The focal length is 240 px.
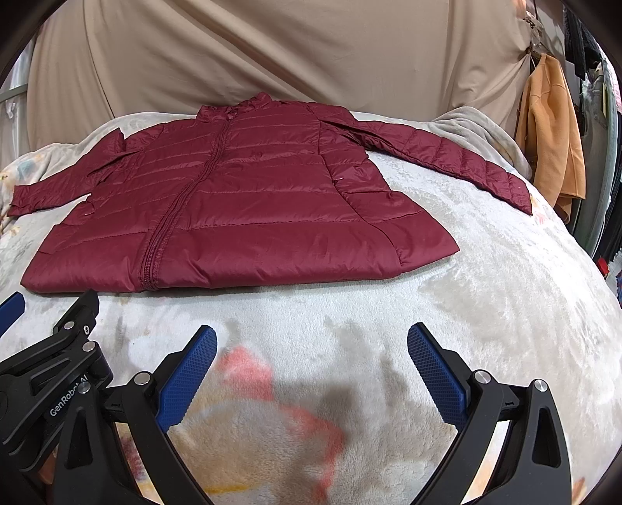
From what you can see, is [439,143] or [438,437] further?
[439,143]

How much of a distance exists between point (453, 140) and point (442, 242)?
457mm

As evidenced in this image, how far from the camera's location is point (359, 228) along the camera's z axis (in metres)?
0.19

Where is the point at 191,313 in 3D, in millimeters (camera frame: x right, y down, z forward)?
(-83, 37, 150)

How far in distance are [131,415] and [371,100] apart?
2.362ft

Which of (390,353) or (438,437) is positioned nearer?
(438,437)

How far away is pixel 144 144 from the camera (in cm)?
38.6

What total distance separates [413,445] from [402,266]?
126mm

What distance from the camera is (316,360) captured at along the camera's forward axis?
0.13 metres

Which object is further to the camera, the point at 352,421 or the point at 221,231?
the point at 221,231

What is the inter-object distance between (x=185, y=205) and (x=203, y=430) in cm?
19.0

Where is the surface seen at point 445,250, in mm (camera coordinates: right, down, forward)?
(121, -8, 191)

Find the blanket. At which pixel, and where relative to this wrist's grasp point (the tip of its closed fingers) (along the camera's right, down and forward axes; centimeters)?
(486, 310), offset (14.9, 0.7, 3.2)

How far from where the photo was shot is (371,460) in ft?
0.28

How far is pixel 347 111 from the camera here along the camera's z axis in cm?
45.2

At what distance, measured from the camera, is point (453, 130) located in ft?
1.55

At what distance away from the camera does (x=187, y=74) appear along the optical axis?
0.40 m

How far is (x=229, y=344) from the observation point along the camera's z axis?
0.14 m
